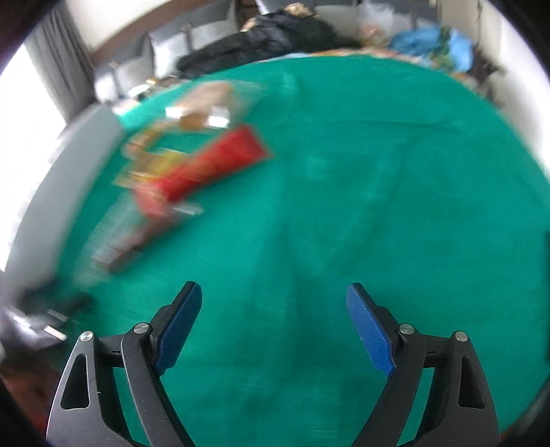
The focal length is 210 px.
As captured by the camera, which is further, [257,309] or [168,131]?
[168,131]

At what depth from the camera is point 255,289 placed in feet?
0.45

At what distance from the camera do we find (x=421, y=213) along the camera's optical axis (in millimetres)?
139

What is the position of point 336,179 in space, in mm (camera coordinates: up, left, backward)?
(41, -54, -171)

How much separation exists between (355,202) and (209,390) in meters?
0.17

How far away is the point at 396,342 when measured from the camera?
0.200 feet

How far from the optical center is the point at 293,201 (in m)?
0.17

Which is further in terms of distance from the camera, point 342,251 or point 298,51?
point 298,51

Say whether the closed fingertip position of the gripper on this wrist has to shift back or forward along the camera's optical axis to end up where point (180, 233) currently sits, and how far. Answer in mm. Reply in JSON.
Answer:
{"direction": "forward", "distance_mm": 43}

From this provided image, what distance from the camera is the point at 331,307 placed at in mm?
121

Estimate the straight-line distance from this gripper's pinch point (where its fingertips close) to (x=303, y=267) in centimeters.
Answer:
2.3

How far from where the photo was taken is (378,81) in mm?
276

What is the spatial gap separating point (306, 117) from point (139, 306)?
26.5cm

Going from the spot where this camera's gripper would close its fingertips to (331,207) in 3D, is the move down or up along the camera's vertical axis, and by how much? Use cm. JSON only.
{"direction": "up", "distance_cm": 5.2}

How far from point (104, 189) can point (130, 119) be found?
0.29 meters

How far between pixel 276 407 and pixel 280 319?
0.191ft

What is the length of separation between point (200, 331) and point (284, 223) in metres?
0.10

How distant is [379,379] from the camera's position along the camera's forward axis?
0.297 ft

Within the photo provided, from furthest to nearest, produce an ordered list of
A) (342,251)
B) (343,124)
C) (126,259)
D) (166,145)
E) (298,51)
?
(298,51)
(166,145)
(343,124)
(126,259)
(342,251)

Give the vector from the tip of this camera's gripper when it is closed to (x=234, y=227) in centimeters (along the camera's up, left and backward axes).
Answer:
(3.7, 3.1, -3.6)

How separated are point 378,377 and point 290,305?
0.07 meters

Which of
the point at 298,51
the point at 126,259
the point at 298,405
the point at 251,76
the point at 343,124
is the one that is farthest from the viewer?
the point at 298,51

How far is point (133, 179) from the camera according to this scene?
9.19 inches

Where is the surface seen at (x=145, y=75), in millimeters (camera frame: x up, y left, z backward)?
(982, 822, -912)

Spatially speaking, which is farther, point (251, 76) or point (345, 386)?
point (251, 76)

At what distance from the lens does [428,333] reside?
96 mm

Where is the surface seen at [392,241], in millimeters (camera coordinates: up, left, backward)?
(-10, -85, -134)
